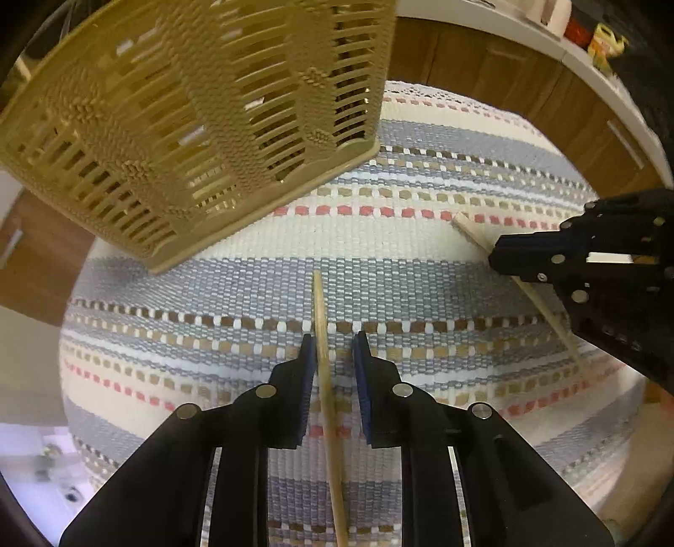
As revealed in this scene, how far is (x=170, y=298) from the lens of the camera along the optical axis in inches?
5.42

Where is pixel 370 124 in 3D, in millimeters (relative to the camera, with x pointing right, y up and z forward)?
(20, 94, 137)

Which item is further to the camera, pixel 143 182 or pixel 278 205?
pixel 278 205

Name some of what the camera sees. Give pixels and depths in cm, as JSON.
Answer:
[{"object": "striped woven mat", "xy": [421, 252], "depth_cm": 14.4}, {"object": "wooden chopstick", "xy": [322, 332], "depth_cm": 13.0}, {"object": "tan slatted plastic basket", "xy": [197, 122], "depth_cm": 7.7}]

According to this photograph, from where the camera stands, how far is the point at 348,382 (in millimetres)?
123

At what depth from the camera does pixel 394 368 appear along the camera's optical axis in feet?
0.294

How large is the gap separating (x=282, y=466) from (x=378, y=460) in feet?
0.166

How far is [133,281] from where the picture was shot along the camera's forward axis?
0.463 ft

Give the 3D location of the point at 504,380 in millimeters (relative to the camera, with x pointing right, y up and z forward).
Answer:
(98, -59, 119)

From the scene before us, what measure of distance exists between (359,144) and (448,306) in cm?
11.3

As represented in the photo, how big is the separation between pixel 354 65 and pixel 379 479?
0.208 meters

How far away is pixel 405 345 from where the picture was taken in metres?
0.128

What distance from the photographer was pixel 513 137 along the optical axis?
0.176 m

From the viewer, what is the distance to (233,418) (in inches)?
2.47

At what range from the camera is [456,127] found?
177 mm

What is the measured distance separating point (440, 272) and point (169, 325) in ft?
0.539

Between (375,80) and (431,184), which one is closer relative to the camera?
(375,80)

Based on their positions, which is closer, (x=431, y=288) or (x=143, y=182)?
(x=143, y=182)
